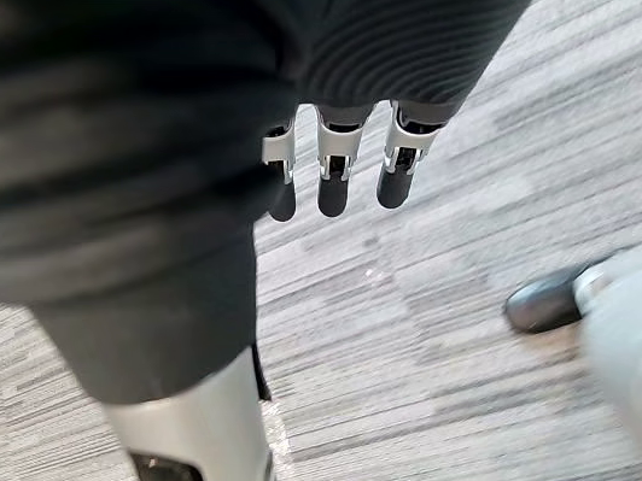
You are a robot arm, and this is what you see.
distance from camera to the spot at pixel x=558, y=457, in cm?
The distance from the camera to the spot at pixel x=558, y=457 is 50.4 centimeters.

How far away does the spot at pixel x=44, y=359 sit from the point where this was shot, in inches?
The spot at pixel x=44, y=359 sits 33.6 inches from the camera.

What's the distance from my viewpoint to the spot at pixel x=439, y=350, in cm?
Relative to the camera, the spot at pixel x=439, y=350 sits at a depth of 55.8 centimeters.

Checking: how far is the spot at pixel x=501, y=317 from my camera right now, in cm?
The spot at pixel x=501, y=317 lies at roughly 53.6 centimeters from the camera.

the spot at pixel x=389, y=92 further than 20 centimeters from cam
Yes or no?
no

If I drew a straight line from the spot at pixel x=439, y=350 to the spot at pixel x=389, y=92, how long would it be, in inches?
A string stretched from the spot at pixel x=439, y=350 to the spot at pixel x=389, y=92 would measure 20.8 inches.

